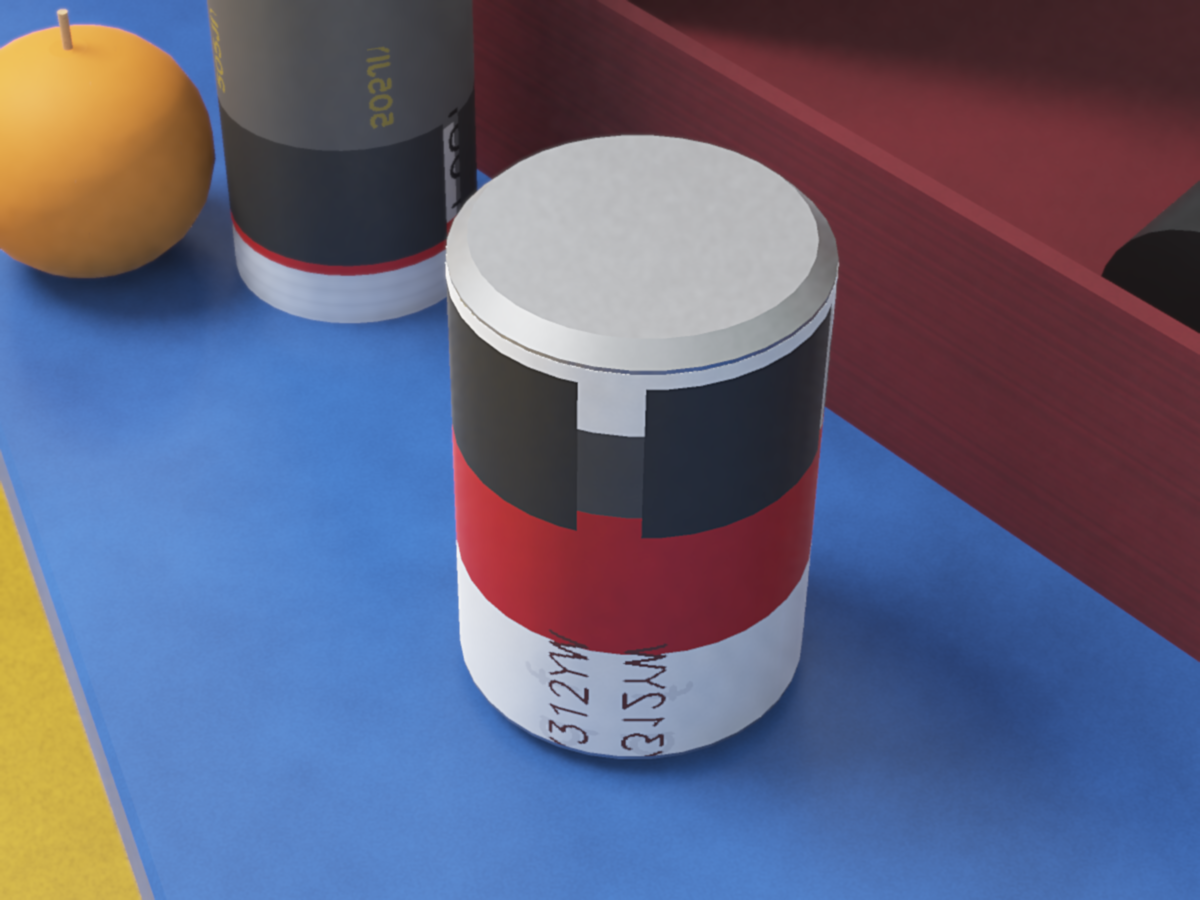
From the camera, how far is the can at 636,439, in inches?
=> 16.4 in
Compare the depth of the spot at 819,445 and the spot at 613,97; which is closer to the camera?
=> The spot at 819,445
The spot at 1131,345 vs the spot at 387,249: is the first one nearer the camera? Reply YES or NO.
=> YES
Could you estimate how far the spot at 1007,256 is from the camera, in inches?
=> 19.4 in
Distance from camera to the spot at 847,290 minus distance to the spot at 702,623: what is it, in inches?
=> 3.5 in
